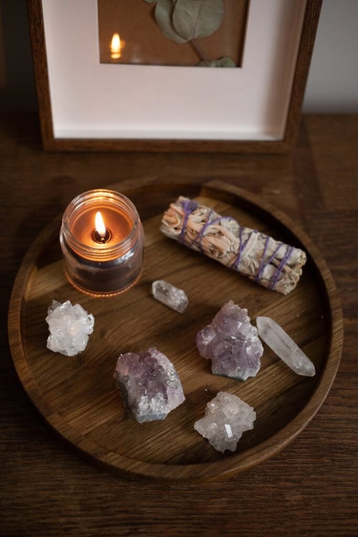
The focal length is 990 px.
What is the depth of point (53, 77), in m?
0.912
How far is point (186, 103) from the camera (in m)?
0.942
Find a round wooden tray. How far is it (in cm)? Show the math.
Position in the image: (175, 334)
Edges: (14, 363), (342, 326)
Size in the image = sqrt((342 - 14)^2 + (363 - 326)^2) = 330 px
Actual size: about 27.5 cm
Distance = focal length * actual size / size in the image = 990 * 27.5 / 330 = 82.5 cm
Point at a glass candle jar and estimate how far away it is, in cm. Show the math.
Position in the image: (101, 243)
Edges: (98, 189), (106, 294)
Size in the image = sqrt((106 - 98)^2 + (294 - 189)^2) = 105 px
Actual size: about 9.0 cm
Distance = focal length * actual size / size in the image = 990 * 9.0 / 105 = 84.9 cm
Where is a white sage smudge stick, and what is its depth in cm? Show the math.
Position in the image: (234, 244)
Edges: (164, 212), (299, 276)
Size in the image = sqrt((299 - 164)^2 + (276 - 212)^2) = 149 px
Actual size: about 13.0 cm
Distance = focal length * actual size / size in the image = 990 * 13.0 / 149 = 86.4 cm
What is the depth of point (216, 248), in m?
0.864
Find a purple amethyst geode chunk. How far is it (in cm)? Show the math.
Position in the image: (231, 343)
Edges: (221, 308), (242, 379)
Size in the image = sqrt((242 - 221)^2 + (379 - 308)^2) = 74 px
Actual size: about 6.1 cm
Distance = focal length * actual size / size in the image = 990 * 6.1 / 74 = 81.6 cm
